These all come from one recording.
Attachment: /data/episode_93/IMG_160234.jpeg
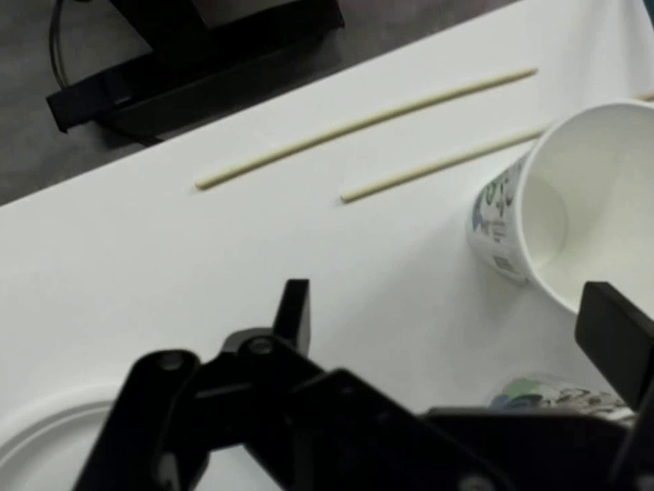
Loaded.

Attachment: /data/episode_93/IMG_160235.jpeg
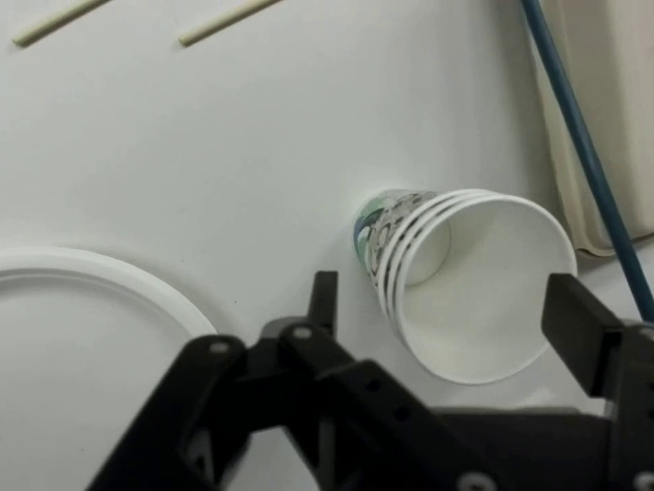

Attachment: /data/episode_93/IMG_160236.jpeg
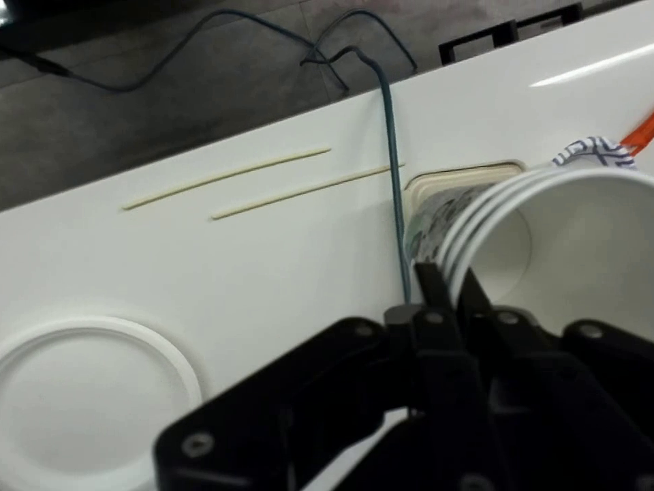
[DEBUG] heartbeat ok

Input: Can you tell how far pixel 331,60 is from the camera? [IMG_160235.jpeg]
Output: approximately 31.3 cm
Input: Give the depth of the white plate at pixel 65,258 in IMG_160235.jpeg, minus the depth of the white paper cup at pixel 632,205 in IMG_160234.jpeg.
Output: 5.2 cm
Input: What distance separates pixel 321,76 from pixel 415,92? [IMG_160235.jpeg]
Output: approximately 6.3 cm
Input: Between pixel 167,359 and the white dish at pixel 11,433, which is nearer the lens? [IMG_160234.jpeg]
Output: pixel 167,359
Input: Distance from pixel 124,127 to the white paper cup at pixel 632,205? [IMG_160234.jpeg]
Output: approximately 111.0 cm
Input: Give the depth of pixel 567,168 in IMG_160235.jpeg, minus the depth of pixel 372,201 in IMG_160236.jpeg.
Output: -25.3 cm
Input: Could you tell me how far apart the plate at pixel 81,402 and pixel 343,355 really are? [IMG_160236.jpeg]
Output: approximately 53.0 cm
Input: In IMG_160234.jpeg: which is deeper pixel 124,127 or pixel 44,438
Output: pixel 124,127
